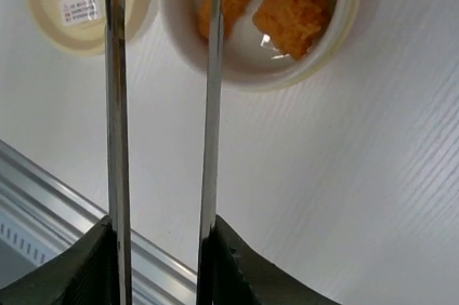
The round cream bowl @ (264, 78) is at a depth of 24.6 cm.
To center on the round cream bowl @ (264, 78), the arm must translate right.
